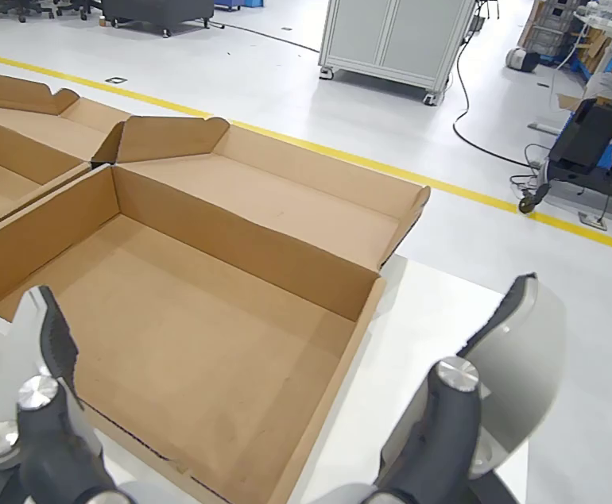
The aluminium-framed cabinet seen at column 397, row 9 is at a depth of 2.34 m.
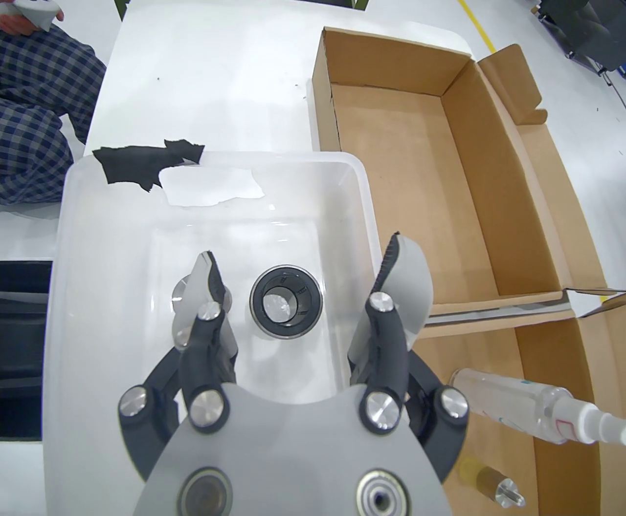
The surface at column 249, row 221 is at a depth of 0.24 m.
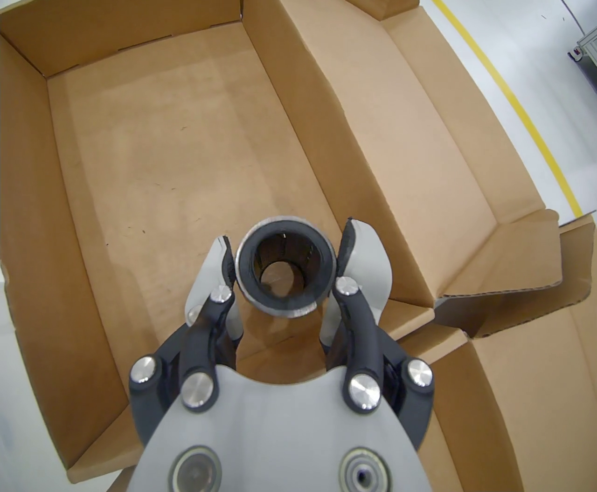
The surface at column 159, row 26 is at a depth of 0.19 m.
